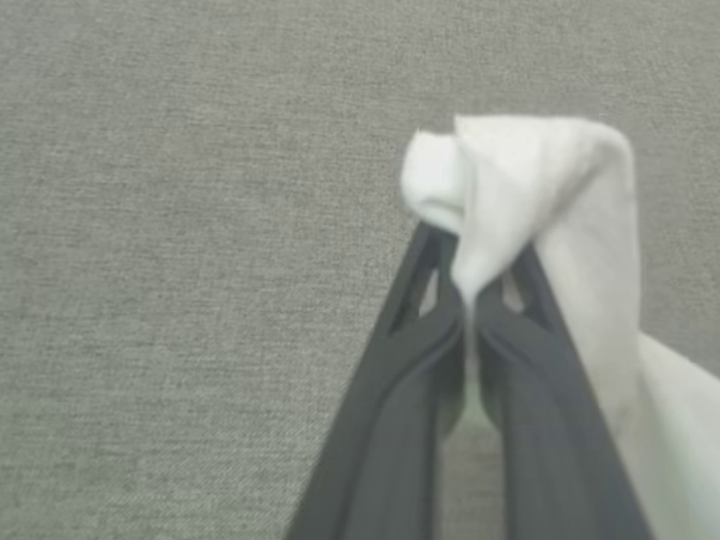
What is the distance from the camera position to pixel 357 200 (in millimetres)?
245

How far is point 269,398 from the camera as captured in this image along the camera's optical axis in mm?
207

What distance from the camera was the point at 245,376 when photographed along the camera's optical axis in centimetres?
21.1

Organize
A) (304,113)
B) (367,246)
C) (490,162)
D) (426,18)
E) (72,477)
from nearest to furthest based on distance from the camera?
(490,162) → (72,477) → (367,246) → (304,113) → (426,18)

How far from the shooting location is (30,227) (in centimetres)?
23.9

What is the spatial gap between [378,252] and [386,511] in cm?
17.0

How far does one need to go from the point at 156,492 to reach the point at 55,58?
0.180 meters

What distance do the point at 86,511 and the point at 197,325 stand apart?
53 millimetres

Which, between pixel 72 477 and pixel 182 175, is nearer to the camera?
pixel 72 477

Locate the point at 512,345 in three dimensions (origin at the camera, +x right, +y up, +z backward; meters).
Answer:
(0.017, -0.008, -0.076)

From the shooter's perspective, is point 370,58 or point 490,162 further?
point 370,58

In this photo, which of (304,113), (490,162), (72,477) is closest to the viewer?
(490,162)

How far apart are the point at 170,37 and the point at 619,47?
0.199 m

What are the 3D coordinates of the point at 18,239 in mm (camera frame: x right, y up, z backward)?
(-103, 11, -237)

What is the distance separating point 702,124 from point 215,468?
0.225m

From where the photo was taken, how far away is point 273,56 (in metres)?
0.291

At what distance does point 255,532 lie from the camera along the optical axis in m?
0.189

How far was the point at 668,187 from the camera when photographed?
250mm

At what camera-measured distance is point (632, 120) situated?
27.0 centimetres

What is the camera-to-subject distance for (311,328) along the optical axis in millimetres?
218

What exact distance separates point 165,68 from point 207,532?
17.7cm

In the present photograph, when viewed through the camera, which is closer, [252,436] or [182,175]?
[252,436]

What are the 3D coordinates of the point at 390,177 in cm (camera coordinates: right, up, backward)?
(1.1, 3.4, -25.2)
